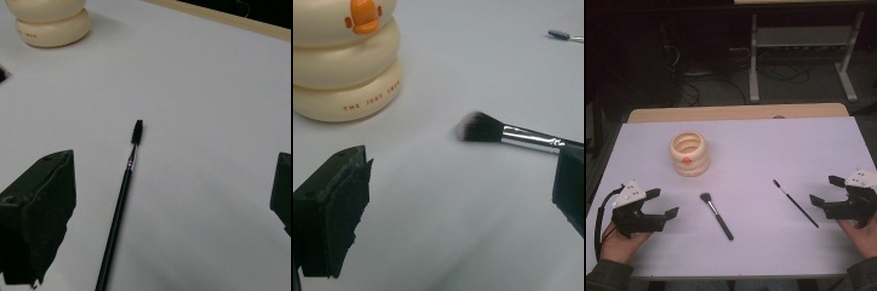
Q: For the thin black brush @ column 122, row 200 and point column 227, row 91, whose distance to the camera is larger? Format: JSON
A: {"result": "point column 227, row 91"}
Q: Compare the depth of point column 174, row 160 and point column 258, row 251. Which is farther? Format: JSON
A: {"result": "point column 174, row 160"}
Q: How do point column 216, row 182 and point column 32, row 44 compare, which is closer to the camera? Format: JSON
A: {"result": "point column 216, row 182"}
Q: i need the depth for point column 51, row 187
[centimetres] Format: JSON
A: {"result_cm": 7.7}
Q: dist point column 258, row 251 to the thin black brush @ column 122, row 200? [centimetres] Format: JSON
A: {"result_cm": 9.1}
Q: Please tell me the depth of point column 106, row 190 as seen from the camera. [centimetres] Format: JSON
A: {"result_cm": 19.2}
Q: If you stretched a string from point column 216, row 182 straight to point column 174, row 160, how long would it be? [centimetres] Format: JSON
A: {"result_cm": 3.7}
